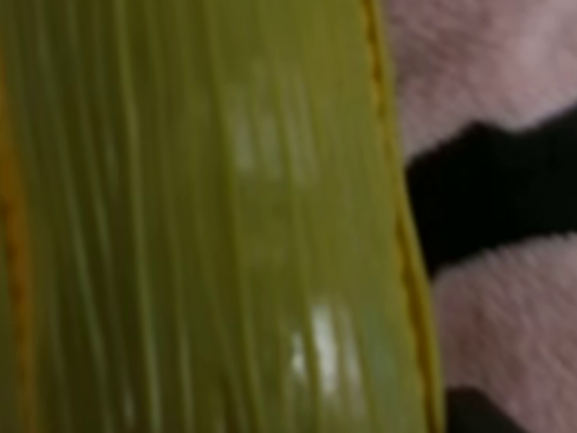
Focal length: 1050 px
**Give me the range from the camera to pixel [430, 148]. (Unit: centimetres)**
20.7 cm

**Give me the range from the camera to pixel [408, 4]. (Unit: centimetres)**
19.2 cm

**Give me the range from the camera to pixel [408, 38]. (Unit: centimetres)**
19.4 cm

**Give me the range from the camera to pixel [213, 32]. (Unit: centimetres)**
8.1 cm

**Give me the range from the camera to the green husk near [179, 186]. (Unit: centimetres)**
8.1 cm

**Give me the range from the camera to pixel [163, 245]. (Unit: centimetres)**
8.1 cm

